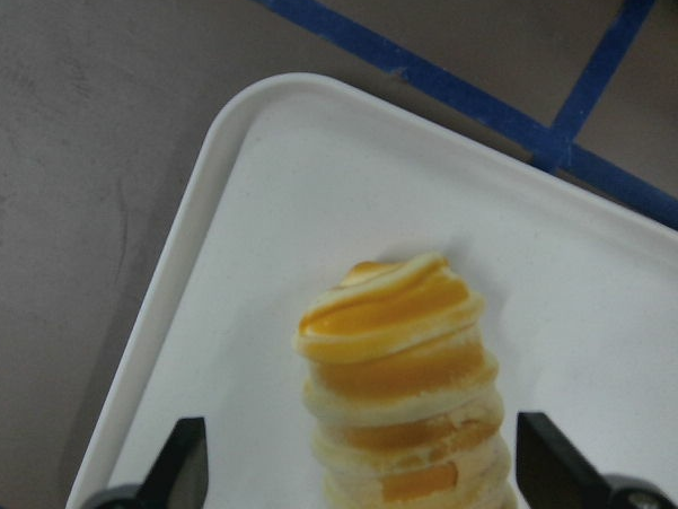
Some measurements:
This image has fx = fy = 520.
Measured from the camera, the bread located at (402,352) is 162mm away.
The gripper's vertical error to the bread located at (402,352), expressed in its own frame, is 22mm up.
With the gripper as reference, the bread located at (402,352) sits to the right.
